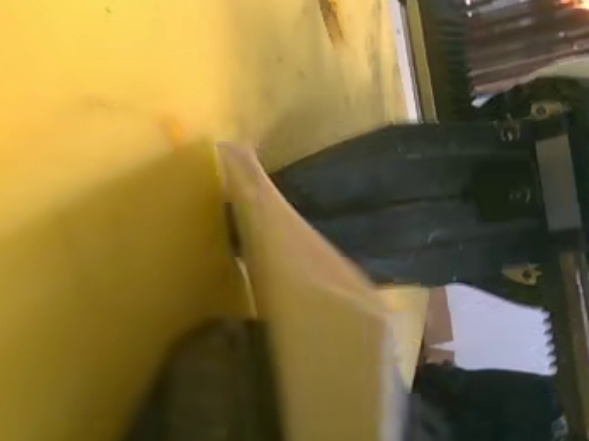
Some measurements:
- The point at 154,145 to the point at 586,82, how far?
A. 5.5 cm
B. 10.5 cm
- B. 10.5 cm
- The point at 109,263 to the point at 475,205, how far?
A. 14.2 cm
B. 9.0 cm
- B. 9.0 cm
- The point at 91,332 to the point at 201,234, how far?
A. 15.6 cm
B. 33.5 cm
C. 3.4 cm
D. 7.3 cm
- C. 3.4 cm
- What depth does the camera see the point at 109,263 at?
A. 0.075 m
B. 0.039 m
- A. 0.075 m
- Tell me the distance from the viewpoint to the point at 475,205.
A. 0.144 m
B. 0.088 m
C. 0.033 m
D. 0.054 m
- A. 0.144 m
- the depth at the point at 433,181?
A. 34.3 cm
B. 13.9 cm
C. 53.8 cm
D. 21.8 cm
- B. 13.9 cm
